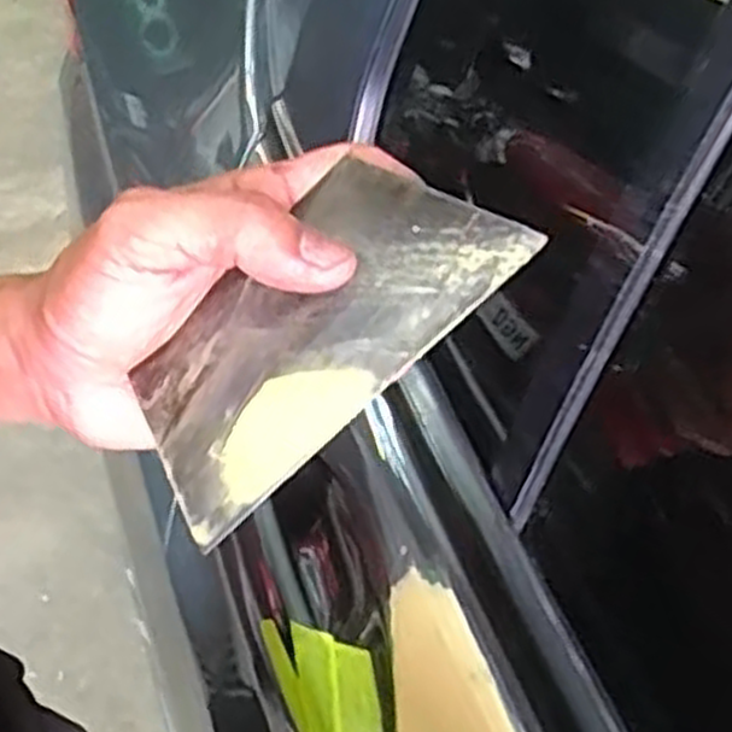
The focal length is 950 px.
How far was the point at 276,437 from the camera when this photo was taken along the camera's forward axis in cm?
26.6

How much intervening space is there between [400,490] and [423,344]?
0.142 metres

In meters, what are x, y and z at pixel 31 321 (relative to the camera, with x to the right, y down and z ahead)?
(-0.109, -0.015, 0.301)

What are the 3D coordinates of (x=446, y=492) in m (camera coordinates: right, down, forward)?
(0.031, 0.050, 0.378)

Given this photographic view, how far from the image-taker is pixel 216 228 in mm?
273

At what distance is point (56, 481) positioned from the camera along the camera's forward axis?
1631 millimetres

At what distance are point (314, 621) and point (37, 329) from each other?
0.618 feet

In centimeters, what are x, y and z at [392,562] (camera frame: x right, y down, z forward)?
(1.0, 8.0, 38.8)

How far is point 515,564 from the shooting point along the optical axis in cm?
35.2

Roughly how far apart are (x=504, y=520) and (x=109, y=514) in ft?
4.459

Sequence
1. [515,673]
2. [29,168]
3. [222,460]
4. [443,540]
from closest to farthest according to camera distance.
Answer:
[222,460], [515,673], [443,540], [29,168]

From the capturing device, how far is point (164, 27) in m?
1.471

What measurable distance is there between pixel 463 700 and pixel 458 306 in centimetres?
16.2

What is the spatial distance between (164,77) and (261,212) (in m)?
1.291

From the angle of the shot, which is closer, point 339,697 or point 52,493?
point 339,697

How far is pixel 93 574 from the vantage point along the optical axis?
5.014ft

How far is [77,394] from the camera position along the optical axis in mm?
308

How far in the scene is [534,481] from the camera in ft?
1.168

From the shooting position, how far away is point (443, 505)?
1.239ft

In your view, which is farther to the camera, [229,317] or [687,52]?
[687,52]

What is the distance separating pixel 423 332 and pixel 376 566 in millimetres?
164

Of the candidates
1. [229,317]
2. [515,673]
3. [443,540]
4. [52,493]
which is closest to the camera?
[229,317]

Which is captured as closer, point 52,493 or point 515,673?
point 515,673
